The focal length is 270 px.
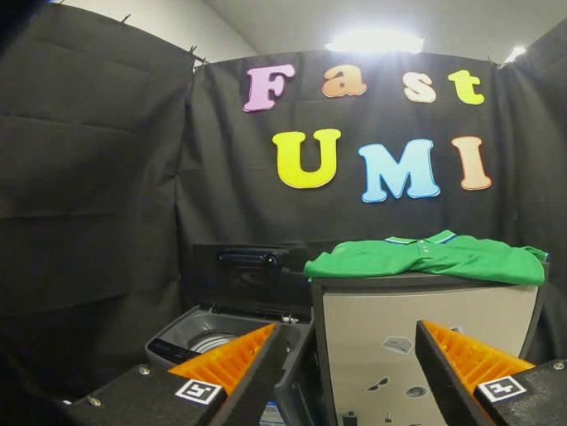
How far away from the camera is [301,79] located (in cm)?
128.4

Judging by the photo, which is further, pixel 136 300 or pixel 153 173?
pixel 153 173

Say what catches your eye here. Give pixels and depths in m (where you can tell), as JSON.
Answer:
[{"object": "washing machine", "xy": [208, 343]}, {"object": "pale cabinet", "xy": [373, 363], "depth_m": 0.385}]

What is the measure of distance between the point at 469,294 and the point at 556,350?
949 mm

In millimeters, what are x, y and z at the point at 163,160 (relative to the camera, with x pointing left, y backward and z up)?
(588, -1187, 276)

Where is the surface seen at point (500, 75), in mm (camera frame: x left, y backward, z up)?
(-1114, -942, 901)

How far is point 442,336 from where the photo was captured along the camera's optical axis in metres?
0.109

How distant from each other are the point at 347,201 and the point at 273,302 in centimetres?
66.3

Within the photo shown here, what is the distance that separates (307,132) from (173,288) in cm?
103.5

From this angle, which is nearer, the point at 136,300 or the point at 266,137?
the point at 136,300

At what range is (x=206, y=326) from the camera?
2.345 feet

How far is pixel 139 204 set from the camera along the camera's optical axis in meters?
1.047

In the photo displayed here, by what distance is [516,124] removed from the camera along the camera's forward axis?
87.3cm

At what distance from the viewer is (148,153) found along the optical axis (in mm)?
1118

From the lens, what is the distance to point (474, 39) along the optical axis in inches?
72.28

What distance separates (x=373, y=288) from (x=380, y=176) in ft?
2.926

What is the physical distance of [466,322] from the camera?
12.57 inches

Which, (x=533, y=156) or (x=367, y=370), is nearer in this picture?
(x=367, y=370)
